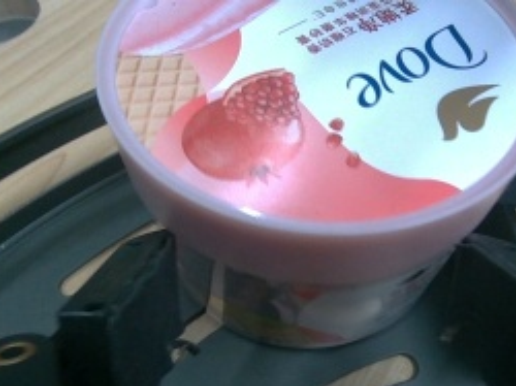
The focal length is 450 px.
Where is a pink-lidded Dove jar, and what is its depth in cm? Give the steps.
Location: (327, 124)
Edge pixels: (131, 173), (514, 173)
Size in pixels = 514 - 131 = 383 px
Physical size ≈ 7.2 cm
Depth = focal length · physical size / size in pixels = 450 · 7.2 / 383 = 8.5 cm
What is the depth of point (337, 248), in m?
0.08
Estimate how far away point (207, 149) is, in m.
0.09
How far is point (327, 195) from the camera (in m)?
0.08
